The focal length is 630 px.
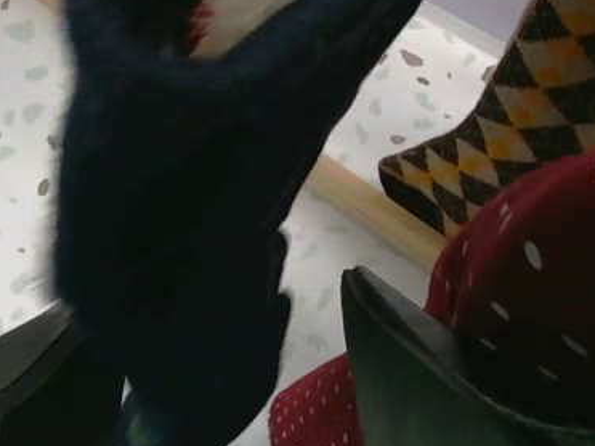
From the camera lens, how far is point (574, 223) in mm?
84

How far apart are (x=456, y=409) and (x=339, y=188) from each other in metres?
0.347

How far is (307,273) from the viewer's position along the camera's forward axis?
418mm

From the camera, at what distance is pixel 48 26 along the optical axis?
1.631 ft

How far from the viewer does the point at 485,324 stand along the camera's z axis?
0.104m

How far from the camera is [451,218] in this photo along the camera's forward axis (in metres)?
0.365

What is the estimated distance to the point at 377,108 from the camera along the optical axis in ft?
1.564

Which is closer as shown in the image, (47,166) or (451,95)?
(47,166)

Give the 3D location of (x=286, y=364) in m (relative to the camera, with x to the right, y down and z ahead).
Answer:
(-0.007, 0.087, 0.391)

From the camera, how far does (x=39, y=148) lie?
0.449 m

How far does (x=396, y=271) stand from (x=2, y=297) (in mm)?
260

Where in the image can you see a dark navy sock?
(198, 180)

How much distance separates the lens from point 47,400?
8.4cm

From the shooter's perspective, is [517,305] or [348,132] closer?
[517,305]

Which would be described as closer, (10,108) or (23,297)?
(23,297)

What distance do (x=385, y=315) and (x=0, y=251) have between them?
370mm

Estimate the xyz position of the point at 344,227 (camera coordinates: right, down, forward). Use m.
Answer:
(0.031, 0.003, 0.433)

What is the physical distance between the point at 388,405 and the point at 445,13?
0.475 m
